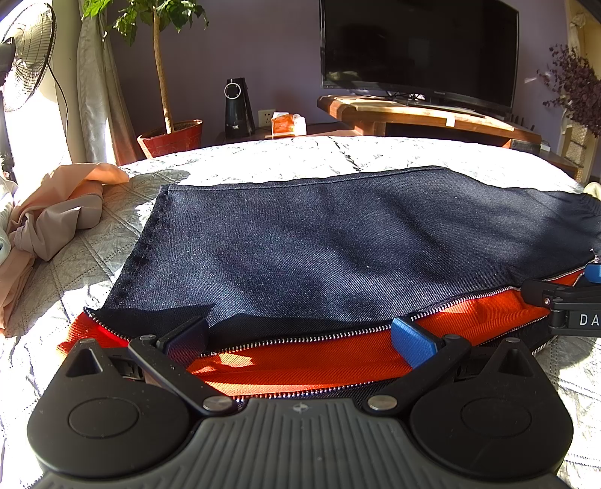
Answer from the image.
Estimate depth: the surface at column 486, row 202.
That's 263 mm.
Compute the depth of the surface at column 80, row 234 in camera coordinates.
Approximately 255 mm.
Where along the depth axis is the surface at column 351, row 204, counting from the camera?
Approximately 263 mm.
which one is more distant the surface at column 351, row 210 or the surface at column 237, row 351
The surface at column 351, row 210 is more distant.
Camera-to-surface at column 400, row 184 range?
The surface at column 400, row 184 sits about 291 mm away.
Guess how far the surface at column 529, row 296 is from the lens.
Maybe 147 mm.
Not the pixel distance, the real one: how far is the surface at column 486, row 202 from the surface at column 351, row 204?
Best guess: 164 mm.
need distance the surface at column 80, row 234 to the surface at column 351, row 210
Somewhere around 307 mm.
